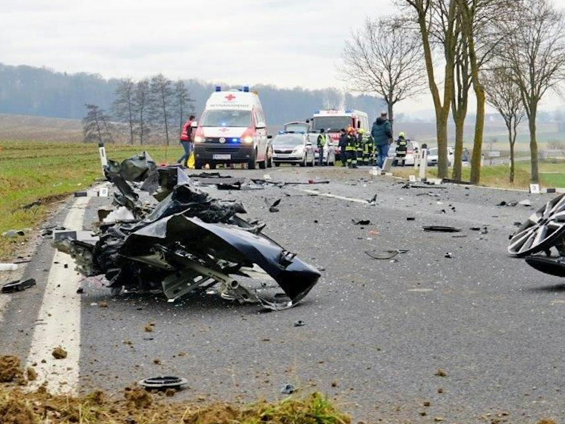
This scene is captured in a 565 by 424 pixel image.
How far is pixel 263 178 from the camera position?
22.7m

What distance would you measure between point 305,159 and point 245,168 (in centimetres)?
553

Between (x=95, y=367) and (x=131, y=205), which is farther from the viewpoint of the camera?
(x=131, y=205)

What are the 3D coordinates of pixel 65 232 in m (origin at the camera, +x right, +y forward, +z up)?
(-1.63, 6.93, -0.16)

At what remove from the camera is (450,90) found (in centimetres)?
3103

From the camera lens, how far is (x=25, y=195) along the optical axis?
2132 cm

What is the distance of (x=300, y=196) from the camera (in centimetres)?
1650

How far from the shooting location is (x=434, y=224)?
37.2 ft

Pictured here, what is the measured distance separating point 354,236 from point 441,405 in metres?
6.43

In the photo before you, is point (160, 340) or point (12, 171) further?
point (12, 171)

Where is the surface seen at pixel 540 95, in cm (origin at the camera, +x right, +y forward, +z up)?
(1359, 5044, 618)

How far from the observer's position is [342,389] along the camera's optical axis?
416 cm

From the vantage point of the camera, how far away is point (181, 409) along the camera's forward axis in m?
3.82

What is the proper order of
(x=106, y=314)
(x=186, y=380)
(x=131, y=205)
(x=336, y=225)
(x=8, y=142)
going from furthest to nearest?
(x=8, y=142), (x=336, y=225), (x=131, y=205), (x=106, y=314), (x=186, y=380)

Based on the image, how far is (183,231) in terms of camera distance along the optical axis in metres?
6.29

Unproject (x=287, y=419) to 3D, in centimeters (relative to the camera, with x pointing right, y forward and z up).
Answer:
(2, 309, -68)

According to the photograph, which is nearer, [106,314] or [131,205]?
[106,314]

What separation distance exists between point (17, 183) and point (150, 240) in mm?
20096

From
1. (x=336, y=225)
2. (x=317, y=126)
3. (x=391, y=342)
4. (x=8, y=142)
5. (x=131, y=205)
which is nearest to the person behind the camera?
(x=391, y=342)

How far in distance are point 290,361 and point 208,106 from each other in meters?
27.9

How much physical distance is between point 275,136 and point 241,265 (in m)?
33.2

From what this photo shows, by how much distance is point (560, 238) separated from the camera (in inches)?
282

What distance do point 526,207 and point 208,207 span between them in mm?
8333
